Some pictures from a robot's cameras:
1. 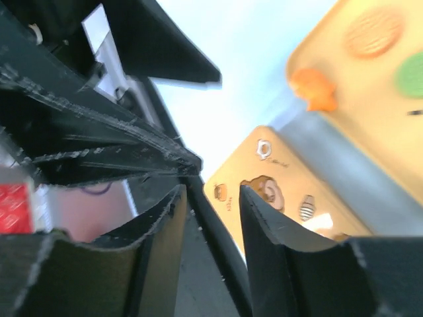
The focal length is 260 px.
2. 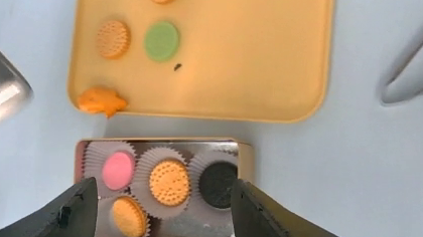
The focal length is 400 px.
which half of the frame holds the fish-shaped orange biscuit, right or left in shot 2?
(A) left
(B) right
(A) left
